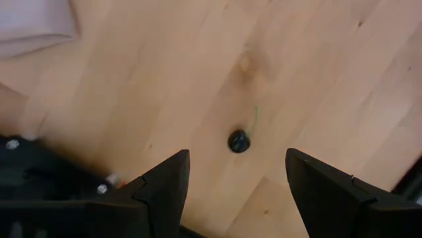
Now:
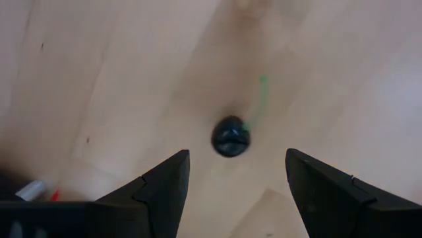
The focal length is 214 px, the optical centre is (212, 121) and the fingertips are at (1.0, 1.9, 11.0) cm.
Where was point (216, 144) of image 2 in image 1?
[231, 145]
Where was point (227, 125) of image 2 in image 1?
[237, 134]
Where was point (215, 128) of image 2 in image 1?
[230, 136]
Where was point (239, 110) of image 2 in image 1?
[243, 125]
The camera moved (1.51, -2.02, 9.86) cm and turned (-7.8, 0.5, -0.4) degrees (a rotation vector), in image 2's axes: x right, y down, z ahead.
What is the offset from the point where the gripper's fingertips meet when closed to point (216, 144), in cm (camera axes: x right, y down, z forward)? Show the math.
Same point in image 1: (231, 145)
Lens distortion: small
With the camera's turn undone = (231, 145) rotated by (7.8, -0.5, 0.4) degrees = (229, 116)
Parallax in y = 116 - 144 = -28 px
Pixels from centre = 116 - 121 = -5 px
Depth = (focal length × move down - pixels from centre × move ahead) / parallax = (214 × (-2.02) - (-5) × 9.86) / (-28) = (-432.28 - (-49.3)) / (-28) = -382.98 / (-28) = 13.7 cm
Right of the camera = (x - centre x) × depth / focal length = (216 - 212) × 13.7 / 214 = 0.3 cm
Down from the camera = (y - centre y) × depth / focal length = (144 - 121) × 13.7 / 214 = 1.5 cm
From the fingertips = (right, down, depth) - fingertips = (0.3, 1.5, 13.7) - (1.0, 1.9, 11.0) = (-0.7, -0.4, 2.7) cm
Between the fingers? no
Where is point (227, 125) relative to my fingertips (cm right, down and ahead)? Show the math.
Same point in image 1: (237, 134)
Lens distortion: small
With the camera's turn undone = (237, 134) rotated by (7.8, -0.5, 0.4) degrees = (235, 105)
Parallax in y = 105 - 125 = -20 px
Pixels from centre = 105 - 121 = -16 px
Depth = (focal length × move down - pixels from centre × move ahead) / parallax = (214 × (-2.02) - (-16) × 9.86) / (-20) = (-432.28 - (-157.76)) / (-20) = -274.52 / (-20) = 13.7 cm
Right of the camera = (x - centre x) × depth / focal length = (227 - 212) × 13.7 / 214 = 1.0 cm
Down from the camera = (y - centre y) × depth / focal length = (125 - 121) × 13.7 / 214 = 0.3 cm
From the fingertips = (right, down, depth) - fingertips = (1.0, 0.3, 13.7) - (1.0, 1.9, 11.0) = (0.0, -1.6, 2.7) cm
Between the fingers? no
